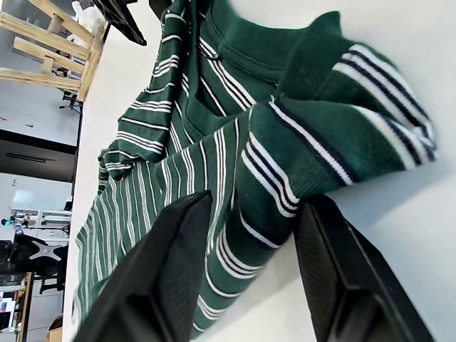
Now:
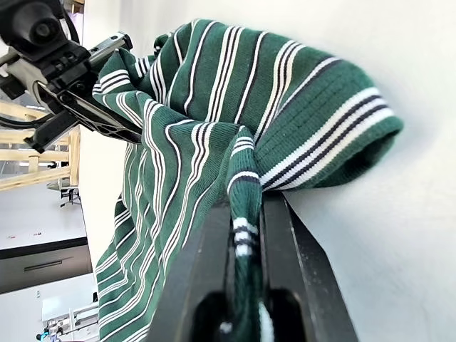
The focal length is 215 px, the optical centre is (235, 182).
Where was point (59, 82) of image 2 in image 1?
moved
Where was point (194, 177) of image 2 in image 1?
moved
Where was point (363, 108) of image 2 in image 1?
moved
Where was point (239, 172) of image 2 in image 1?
moved
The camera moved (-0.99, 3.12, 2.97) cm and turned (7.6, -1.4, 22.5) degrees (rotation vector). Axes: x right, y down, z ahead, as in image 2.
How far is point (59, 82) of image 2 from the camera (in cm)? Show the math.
Match in image 1: it moved, so can't triangulate
Depth by eye ≈ 18.6 cm
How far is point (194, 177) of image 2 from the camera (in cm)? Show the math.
Match in image 1: it moved, so can't triangulate
Depth by eye ≈ 12.4 cm
